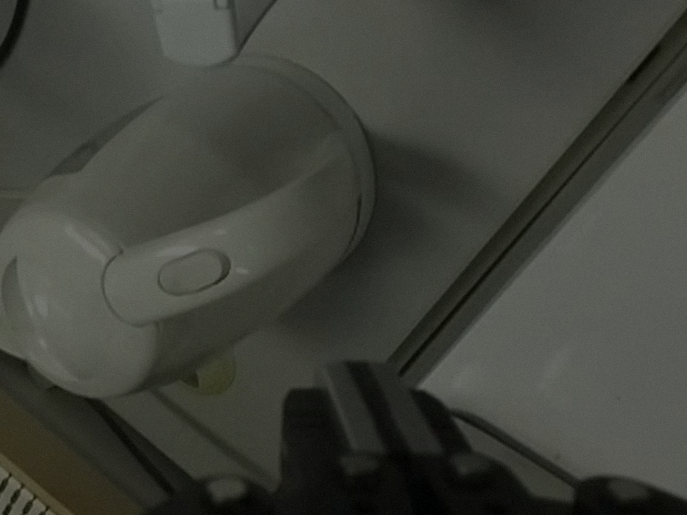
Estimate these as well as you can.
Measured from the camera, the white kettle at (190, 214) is 49 cm away.
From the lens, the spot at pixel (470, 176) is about 64 cm away.
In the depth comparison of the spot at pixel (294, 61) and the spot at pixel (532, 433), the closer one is the spot at pixel (532, 433).
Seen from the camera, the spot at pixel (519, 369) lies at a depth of 49 cm.
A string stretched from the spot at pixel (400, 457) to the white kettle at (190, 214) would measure 37 cm.
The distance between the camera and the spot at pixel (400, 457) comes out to 14 cm.
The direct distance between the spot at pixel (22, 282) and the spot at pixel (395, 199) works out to 29 cm.
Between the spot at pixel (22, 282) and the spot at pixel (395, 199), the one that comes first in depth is the spot at pixel (22, 282).
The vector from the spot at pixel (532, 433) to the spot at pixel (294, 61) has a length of 31 cm.
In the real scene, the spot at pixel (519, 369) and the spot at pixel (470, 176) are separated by 19 cm, point to point.
